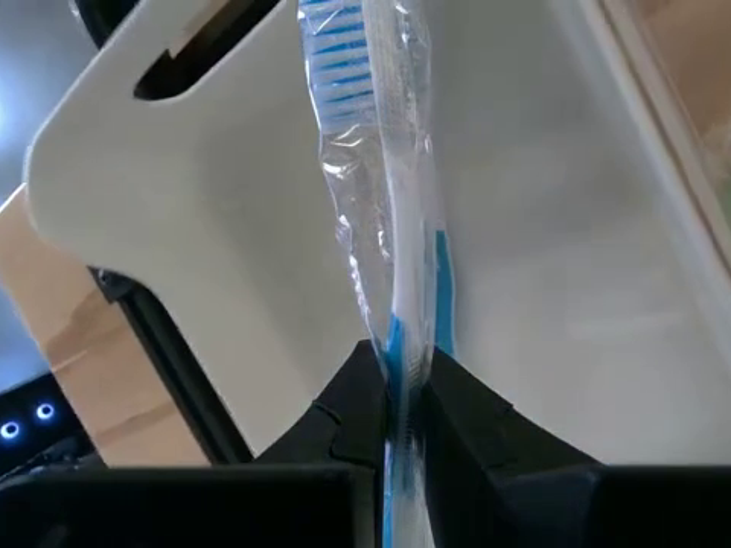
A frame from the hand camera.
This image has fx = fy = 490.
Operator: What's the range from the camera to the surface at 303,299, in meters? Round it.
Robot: 0.17 meters, roughly.
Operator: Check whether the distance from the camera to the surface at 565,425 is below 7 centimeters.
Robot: No
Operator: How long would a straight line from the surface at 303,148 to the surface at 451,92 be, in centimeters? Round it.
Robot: It's about 5 centimeters.
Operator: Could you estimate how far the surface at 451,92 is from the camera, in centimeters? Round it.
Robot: I'd say 15 centimeters.
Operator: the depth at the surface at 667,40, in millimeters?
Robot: Somewhere near 131 millimeters.
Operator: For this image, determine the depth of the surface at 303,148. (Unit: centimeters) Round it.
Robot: The depth is 16 centimeters.
